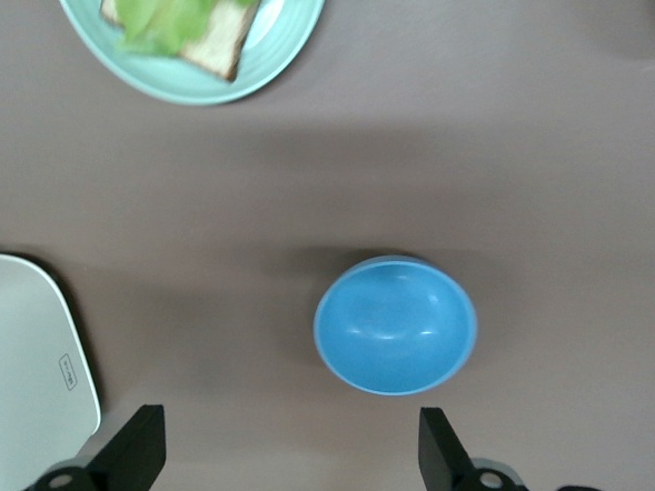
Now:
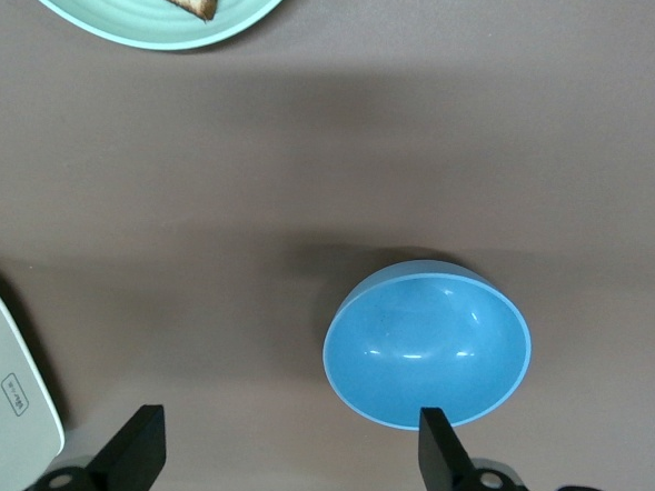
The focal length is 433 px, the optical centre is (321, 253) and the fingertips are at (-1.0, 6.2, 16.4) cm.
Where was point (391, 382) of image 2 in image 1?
[371, 357]
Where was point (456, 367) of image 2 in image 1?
[421, 343]
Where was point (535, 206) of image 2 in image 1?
[477, 214]
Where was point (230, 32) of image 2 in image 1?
[246, 91]
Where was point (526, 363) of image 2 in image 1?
[474, 337]
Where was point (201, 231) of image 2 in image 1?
[219, 239]
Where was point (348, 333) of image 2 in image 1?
[334, 315]
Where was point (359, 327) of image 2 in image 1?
[343, 309]
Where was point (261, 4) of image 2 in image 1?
[269, 72]
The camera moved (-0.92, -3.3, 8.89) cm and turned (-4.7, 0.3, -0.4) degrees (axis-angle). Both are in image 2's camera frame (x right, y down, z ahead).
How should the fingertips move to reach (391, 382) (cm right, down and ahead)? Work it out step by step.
Same point in image 1: (371, 357)
Lens distortion: small
With the camera's turn undone = (371, 357) rotated by (4.7, -0.3, 0.4) degrees = (367, 320)
Parallax in y = 320 − 382 = -62 px
Pixels from centre = 320 − 253 = 67 px
Depth = (focal length × move down − pixels from centre × move ahead) ÷ parallax = (433 × (-3.3) − 67 × 8.89) ÷ (-62) = (-1428.9 − 595.63) ÷ (-62) = -2024.53 ÷ (-62) = 32.7 cm
Right of the camera = (x − centre x) × depth ÷ focal length = (391 − 321) × 32.7 ÷ 433 = 5.3 cm
Down from the camera = (y − centre y) × depth ÷ focal length = (382 − 253) × 32.7 ÷ 433 = 9.7 cm
From the fingertips = (right, down, depth) − fingertips = (5.3, 9.7, 32.7) − (-1.0, 6.2, 16.4) = (6.3, 3.5, 16.3) cm
Would the fingertips close on that exact spot? no
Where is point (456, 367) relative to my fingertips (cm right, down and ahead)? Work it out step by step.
Same point in image 1: (421, 343)
Lens distortion: small
With the camera's turn undone = (421, 343) rotated by (4.7, -0.3, 0.4) degrees = (417, 307)
Parallax in y = 307 − 367 = -60 px
Pixels from centre = 307 − 253 = 54 px
Depth = (focal length × move down − pixels from centre × move ahead) ÷ parallax = (433 × (-3.3) − 54 × 8.89) ÷ (-60) = (-1428.9 − 480.06) ÷ (-60) = -1908.96 ÷ (-60) = 31.8 cm
Right of the camera = (x − centre x) × depth ÷ focal length = (456 − 321) × 31.8 ÷ 433 = 9.9 cm
Down from the camera = (y − centre y) × depth ÷ focal length = (367 − 253) × 31.8 ÷ 433 = 8.4 cm
From the fingertips = (right, down, depth) − fingertips = (9.9, 8.4, 31.8) − (-1.0, 6.2, 16.4) = (10.9, 2.2, 15.4) cm
Would the fingertips close on that exact spot? no
